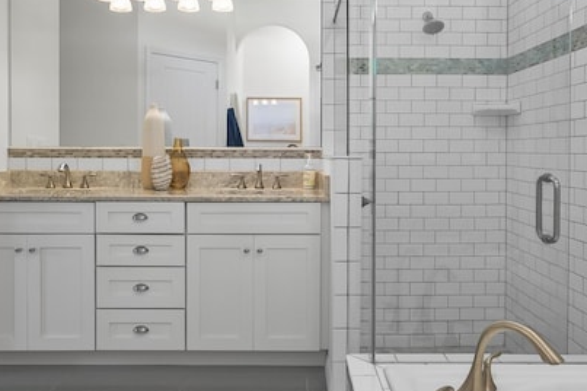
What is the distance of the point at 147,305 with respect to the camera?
2.68 m

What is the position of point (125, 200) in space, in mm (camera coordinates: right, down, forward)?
(-806, 22, 2642)

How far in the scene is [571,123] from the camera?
175cm

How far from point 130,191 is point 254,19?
3.87 feet

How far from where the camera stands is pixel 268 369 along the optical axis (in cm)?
276

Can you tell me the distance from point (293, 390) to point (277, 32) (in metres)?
1.87

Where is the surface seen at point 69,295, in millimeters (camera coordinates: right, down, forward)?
(-1079, 477, 2667)

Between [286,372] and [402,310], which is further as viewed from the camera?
[286,372]

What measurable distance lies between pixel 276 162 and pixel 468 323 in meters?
1.63

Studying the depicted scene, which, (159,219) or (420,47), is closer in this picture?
(420,47)

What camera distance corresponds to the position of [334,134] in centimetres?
294

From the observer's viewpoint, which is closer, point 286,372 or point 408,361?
point 408,361

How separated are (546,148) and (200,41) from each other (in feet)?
6.71

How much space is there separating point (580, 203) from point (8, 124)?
2.93 m

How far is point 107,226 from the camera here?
2653 mm

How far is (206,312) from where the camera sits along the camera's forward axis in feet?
8.82

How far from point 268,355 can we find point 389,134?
1.50 m

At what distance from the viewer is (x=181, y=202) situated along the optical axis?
2656 millimetres

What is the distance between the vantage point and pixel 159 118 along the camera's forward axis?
302cm

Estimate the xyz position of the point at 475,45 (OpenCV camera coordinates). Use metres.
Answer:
(0.60, -0.49, 1.76)

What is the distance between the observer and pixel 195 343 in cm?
269
